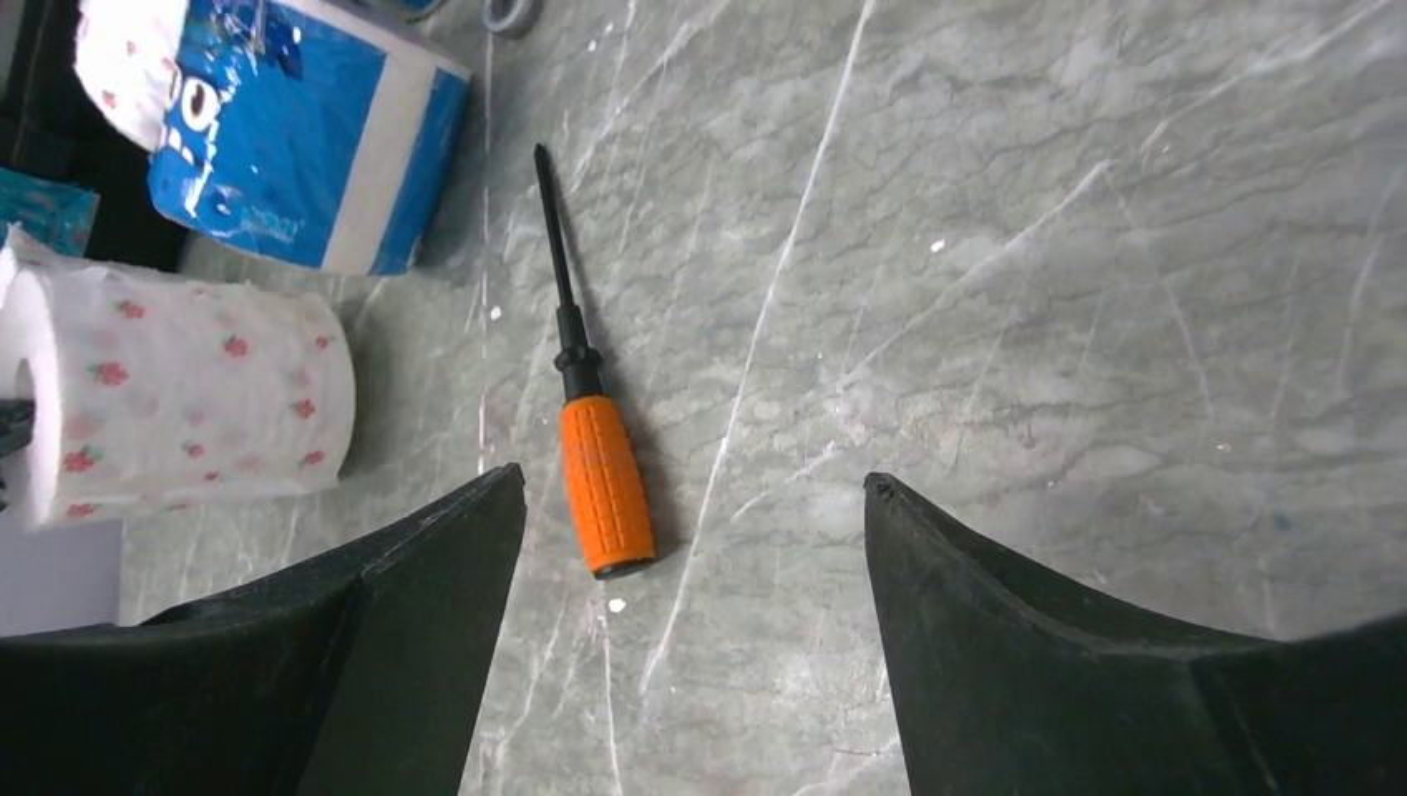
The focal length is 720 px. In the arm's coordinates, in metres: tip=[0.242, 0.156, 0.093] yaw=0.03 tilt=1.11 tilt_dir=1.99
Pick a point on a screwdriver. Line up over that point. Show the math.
Screwdriver: at (598, 456)
Where the gripper would land: (871, 479)
Gap right in the image ~ -0.092 m
Gap up in the image ~ 0.008 m
Image right, in the arm's axes = (cos(yaw), sin(yaw)) = (cos(0.03), sin(0.03)) = (1.000, 0.030)
Image up, in the arm's axes = (-sin(yaw), cos(yaw)) = (-0.030, 1.000)
Move = gap right * image right + gap up * image up = -0.092 * (1.000, 0.030) + 0.008 * (-0.030, 1.000) = (-0.092, 0.005) m
Target = tip + move = (0.242, 0.156) + (-0.092, 0.005) = (0.150, 0.161) m
Distance to move = sqrt((-0.092)**2 + 0.005**2) = 0.092 m
Already lined up (within 0.02 m)? 0.092 >= 0.02, so no
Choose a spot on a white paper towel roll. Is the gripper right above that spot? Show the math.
White paper towel roll: at (183, 377)
Where the gripper would land: (871, 479)
Gap right in the image ~ -0.276 m
Gap up in the image ~ 0.043 m
Image right, in the arm's axes = (cos(yaw), sin(yaw)) = (cos(0.03), sin(0.03)) = (1.000, 0.030)
Image up, in the arm's axes = (-sin(yaw), cos(yaw)) = (-0.030, 1.000)
Move = gap right * image right + gap up * image up = -0.276 * (1.000, 0.030) + 0.043 * (-0.030, 1.000) = (-0.277, 0.035) m
Target = tip + move = (0.242, 0.156) + (-0.277, 0.035) = (-0.035, 0.191) m
Distance to move = sqrt((-0.277)**2 + 0.035**2) = 0.279 m
Lined up (within 0.02 m)? 0.279 >= 0.02, so no
